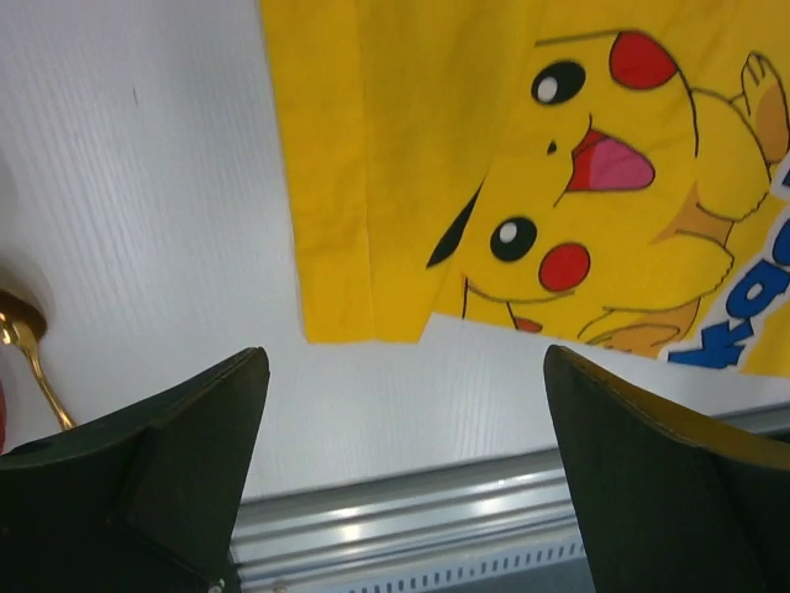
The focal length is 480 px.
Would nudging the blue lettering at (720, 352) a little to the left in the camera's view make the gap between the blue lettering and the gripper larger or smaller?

smaller

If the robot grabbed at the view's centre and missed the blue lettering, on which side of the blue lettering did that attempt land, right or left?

left

